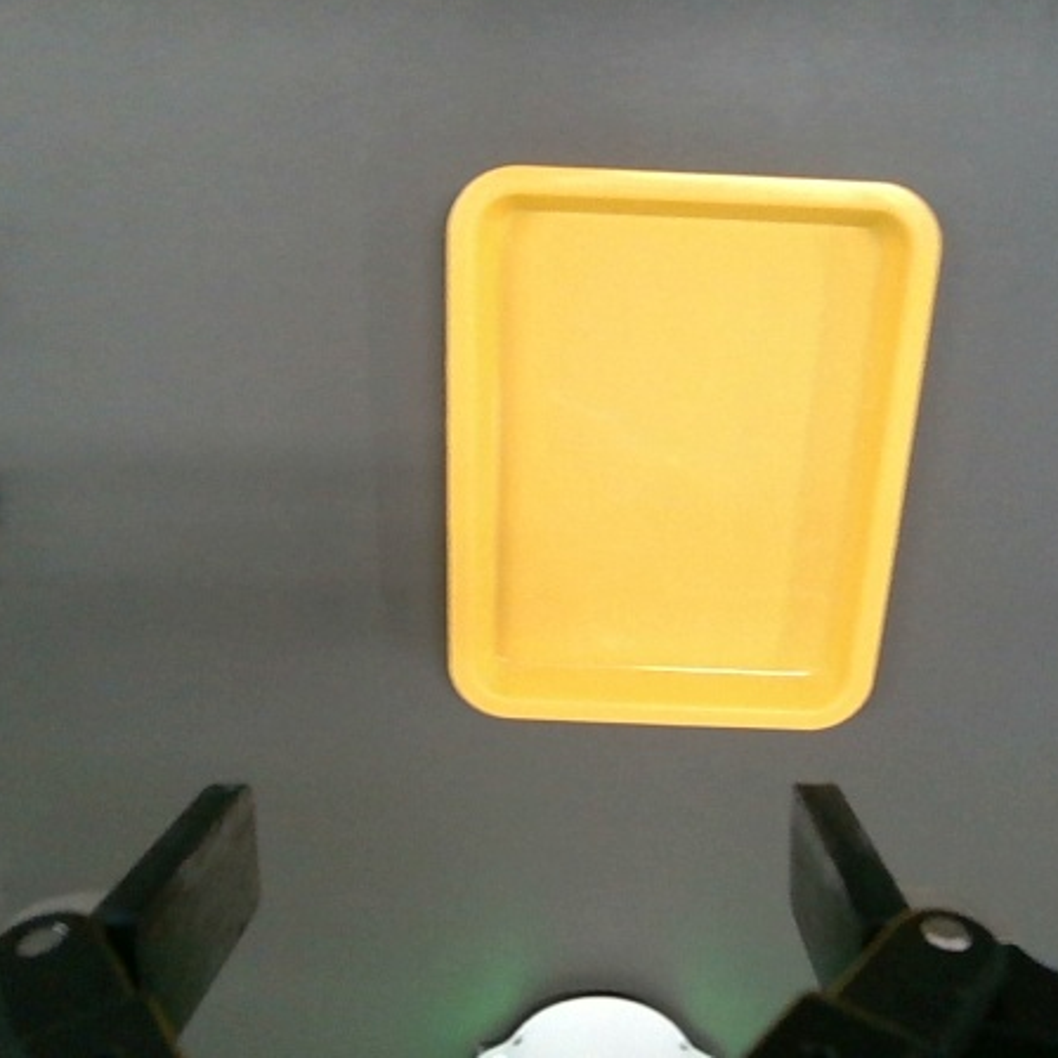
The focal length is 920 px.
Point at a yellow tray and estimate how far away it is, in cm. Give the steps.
Location: (678, 445)
Endpoints: (676, 726), (696, 176)
Span in the image = sqrt((696 - 676)**2 + (726 - 176)**2) = 550 px
Real span ~ 33.3 cm
Distance = focal length * real span / span in the image = 920 * 33.3 / 550 = 55.7 cm
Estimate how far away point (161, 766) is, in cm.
63.3
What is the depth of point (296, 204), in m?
0.516
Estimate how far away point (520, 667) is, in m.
0.599
